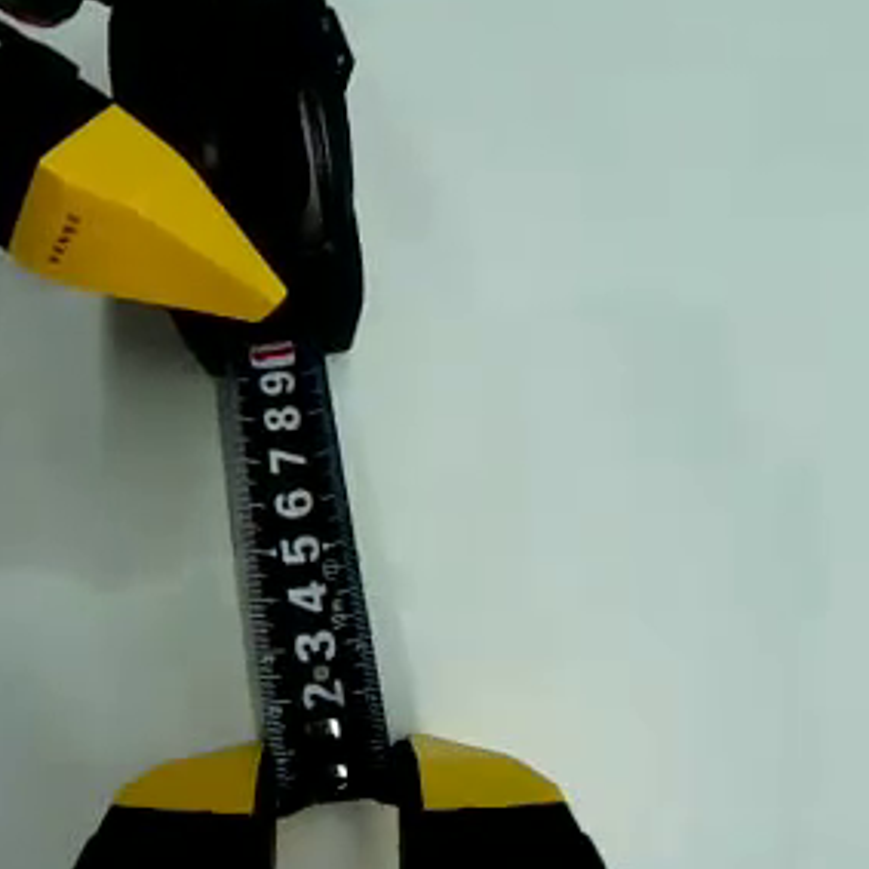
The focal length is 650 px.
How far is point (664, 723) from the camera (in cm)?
12.2
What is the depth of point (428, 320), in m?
0.16
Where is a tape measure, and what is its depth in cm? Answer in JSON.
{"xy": [317, 683], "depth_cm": 11.5}
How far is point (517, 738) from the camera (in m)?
0.12
